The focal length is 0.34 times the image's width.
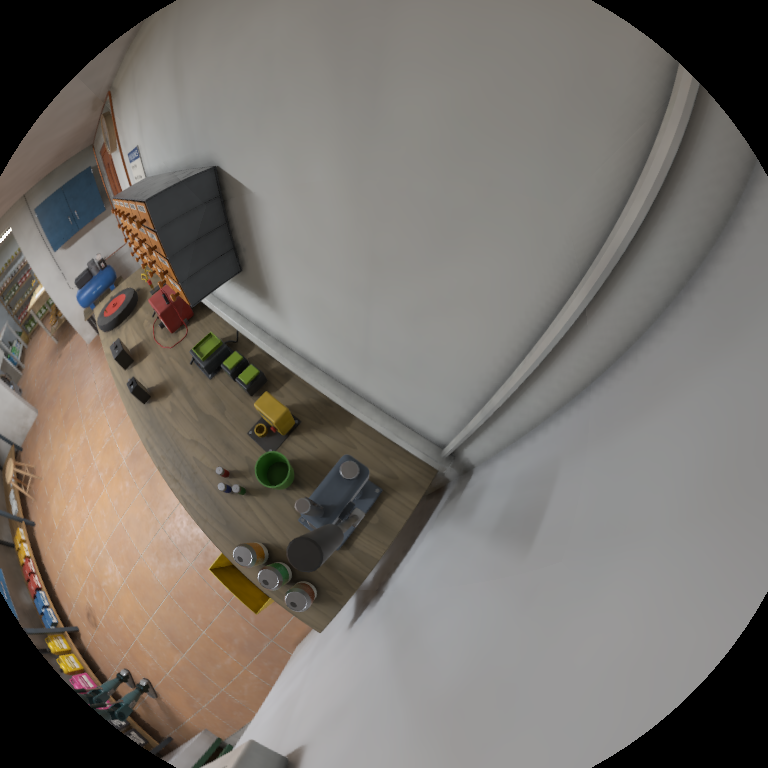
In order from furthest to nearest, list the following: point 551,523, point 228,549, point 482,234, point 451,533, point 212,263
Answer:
point 228,549
point 212,263
point 451,533
point 482,234
point 551,523

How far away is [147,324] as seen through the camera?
3.181ft

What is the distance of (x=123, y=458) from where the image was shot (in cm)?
133.0

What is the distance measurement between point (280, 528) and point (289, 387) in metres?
0.465

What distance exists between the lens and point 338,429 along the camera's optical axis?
0.807 m

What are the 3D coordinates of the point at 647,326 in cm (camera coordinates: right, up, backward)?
(27.9, 6.1, -17.3)

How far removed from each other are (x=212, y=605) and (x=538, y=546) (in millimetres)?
1898

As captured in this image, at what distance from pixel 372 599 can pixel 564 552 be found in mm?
675

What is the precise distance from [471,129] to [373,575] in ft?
3.977

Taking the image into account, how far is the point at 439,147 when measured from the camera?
7.23 inches

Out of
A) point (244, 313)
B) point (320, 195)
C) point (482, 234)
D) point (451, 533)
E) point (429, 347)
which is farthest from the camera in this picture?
point (244, 313)

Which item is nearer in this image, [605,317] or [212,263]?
[605,317]

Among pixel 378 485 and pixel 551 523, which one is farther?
pixel 378 485

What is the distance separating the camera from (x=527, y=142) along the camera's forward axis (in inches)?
5.34

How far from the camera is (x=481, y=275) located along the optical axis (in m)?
0.274

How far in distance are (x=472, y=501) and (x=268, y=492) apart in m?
0.564

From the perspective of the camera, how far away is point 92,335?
6.071 feet

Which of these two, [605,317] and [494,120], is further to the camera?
[605,317]

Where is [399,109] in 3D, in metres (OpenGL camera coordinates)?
(0.016, 0.282, -0.164)

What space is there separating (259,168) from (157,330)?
112.7 centimetres

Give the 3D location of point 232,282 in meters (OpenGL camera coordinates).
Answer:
(-0.479, 0.321, -0.694)

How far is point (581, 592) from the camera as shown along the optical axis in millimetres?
102

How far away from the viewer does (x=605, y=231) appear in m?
0.150
